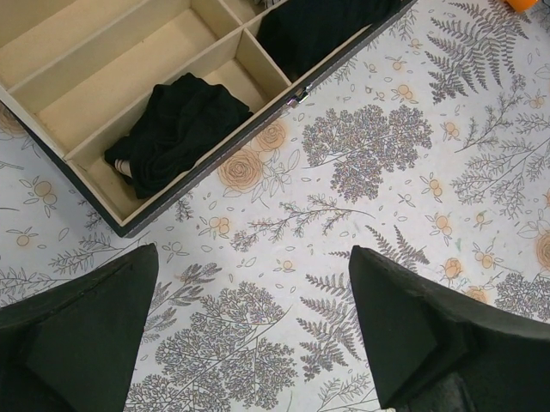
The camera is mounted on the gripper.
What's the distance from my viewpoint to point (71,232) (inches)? 11.0 in.
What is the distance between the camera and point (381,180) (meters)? 0.347 m.
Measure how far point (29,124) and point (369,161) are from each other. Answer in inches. 10.6 in.
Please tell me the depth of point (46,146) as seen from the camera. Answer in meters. 0.237 m.
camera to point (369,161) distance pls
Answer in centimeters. 34.6 cm.
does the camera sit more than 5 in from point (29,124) Yes.
